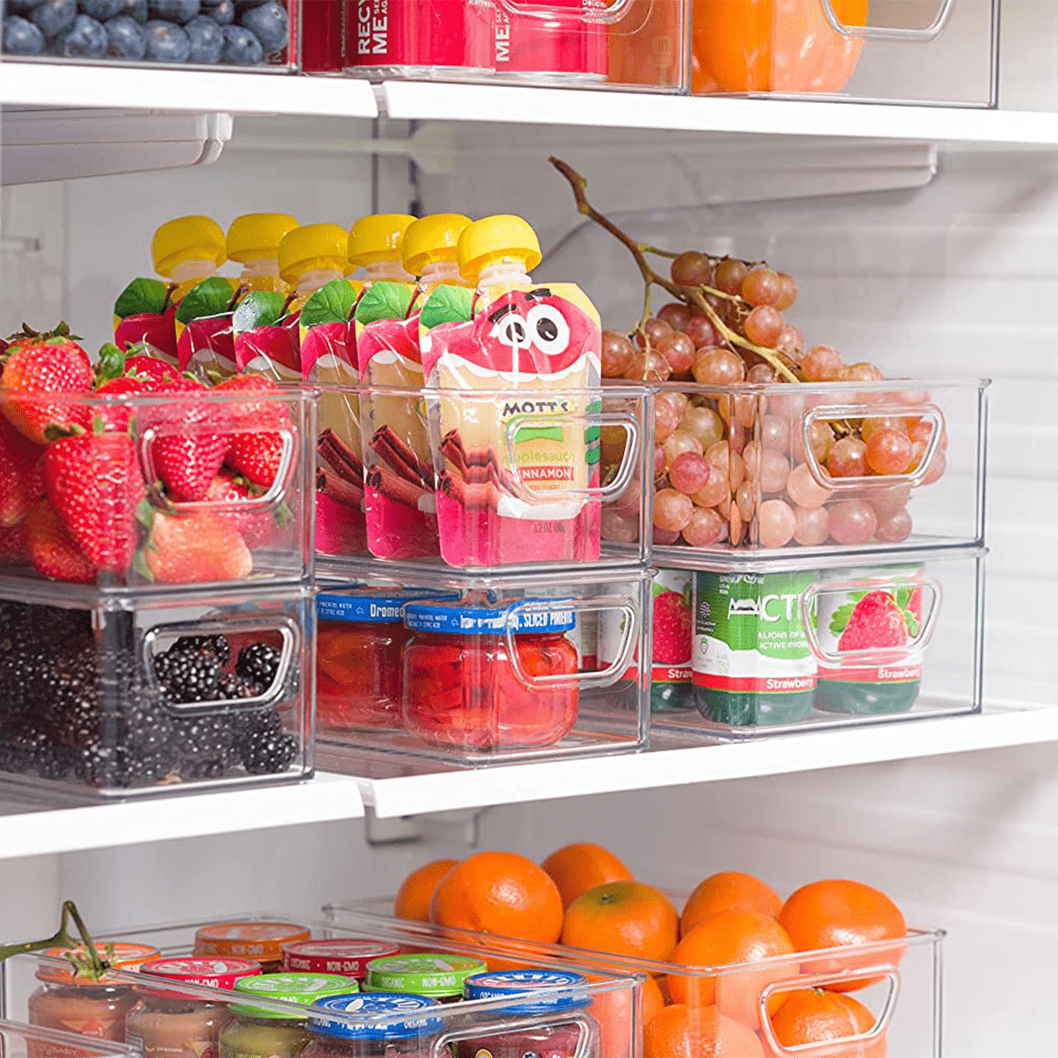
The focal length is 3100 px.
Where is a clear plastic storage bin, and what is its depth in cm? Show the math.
Pixel: (813, 467)
Endpoints: (603, 474), (980, 455)
Size in the image = sqrt((980 - 603)**2 + (474 - 455)**2) = 377 px
Real size ~ 16.9 cm
Depth = focal length * real size / size in the image = 3100 * 16.9 / 377 = 139.0 cm
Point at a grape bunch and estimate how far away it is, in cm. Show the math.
Pixel: (763, 422)
Endpoints: (640, 324), (910, 533)
Size in the image = sqrt((910 - 640)**2 + (533 - 324)**2) = 341 px
Real size ~ 15.4 cm
Depth = focal length * real size / size in the image = 3100 * 15.4 / 341 = 140.0 cm
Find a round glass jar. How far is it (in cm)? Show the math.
Pixel: (488, 675)
Endpoints: (406, 666), (577, 681)
Size in the image = sqrt((577 - 406)**2 + (681 - 666)**2) = 172 px
Real size ~ 7.1 cm
Depth = focal length * real size / size in the image = 3100 * 7.1 / 172 = 128.0 cm
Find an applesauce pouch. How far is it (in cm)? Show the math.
Pixel: (517, 427)
Endpoints: (514, 562), (520, 285)
Size in the image = sqrt((520 - 514)**2 + (562 - 285)**2) = 277 px
Real size ~ 11.4 cm
Depth = focal length * real size / size in the image = 3100 * 11.4 / 277 = 127.6 cm
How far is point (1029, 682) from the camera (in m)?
1.495
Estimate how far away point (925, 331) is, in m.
1.543
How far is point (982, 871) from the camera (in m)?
1.516
